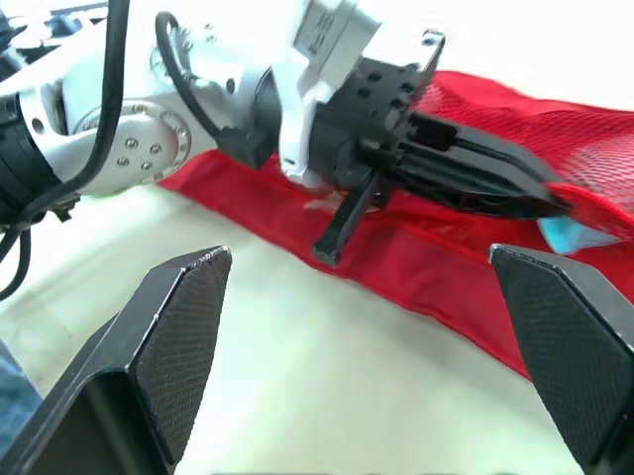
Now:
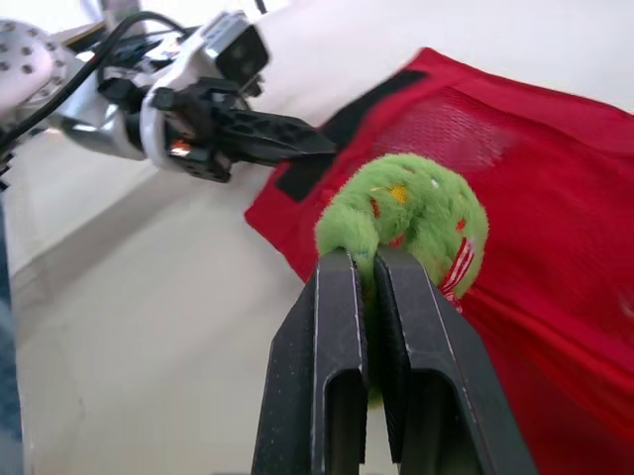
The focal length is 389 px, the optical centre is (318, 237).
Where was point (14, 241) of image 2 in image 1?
out of view
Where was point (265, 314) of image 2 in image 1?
[202, 224]
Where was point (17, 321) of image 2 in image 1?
out of view
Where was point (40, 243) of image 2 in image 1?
out of view
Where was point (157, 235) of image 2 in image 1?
[90, 197]
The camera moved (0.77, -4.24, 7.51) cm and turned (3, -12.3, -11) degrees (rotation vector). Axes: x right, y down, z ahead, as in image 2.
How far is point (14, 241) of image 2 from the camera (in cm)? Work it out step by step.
Same point in image 1: out of view, so can't triangulate
Depth ≈ 33.6 cm
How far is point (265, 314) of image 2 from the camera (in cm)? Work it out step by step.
Same point in image 1: (202, 224)
Lens distortion: small
Corrected for the turn = (202, 224) rotated by (-3, 12.3, 11) degrees = (291, 231)
Parallax in y = 231 - 314 = -83 px
Pixels from centre = 231 - 237 = -6 px
Depth = (focal length · move down - pixels from centre · move ahead) / parallax = (389 · (-4.24) - (-6) · 7.51) / (-83) = (-1649.36 - (-45.06)) / (-83) = -1604.3 / (-83) = 19.3 cm
